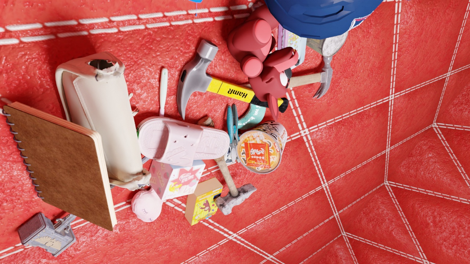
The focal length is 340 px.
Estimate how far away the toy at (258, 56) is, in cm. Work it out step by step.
Edges: (227, 37), (277, 116)
Physical size: about 19.0 cm
Size in pixels = sqrt((277 - 227)^2 + (116 - 37)^2) = 93 px
Depth = focal length * physical size / size in pixels = 340 * 19.0 / 93 = 69.5 cm
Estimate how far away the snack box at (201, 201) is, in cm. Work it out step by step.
Edges: (215, 177), (191, 225)
Physical size: about 15.6 cm
Size in pixels = sqrt((215 - 191)^2 + (225 - 177)^2) = 54 px
Depth = focal length * physical size / size in pixels = 340 * 15.6 / 54 = 98.2 cm
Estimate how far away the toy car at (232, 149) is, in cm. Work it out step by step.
Edges: (233, 132), (235, 162)
Physical size: about 8.2 cm
Size in pixels = sqrt((235 - 233)^2 + (162 - 132)^2) = 30 px
Depth = focal length * physical size / size in pixels = 340 * 8.2 / 30 = 92.9 cm
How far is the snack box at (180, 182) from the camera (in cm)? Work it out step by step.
Edges: (149, 170), (203, 170)
Physical size: about 12.8 cm
Size in pixels = 203 - 149 = 54 px
Depth = focal length * physical size / size in pixels = 340 * 12.8 / 54 = 80.6 cm
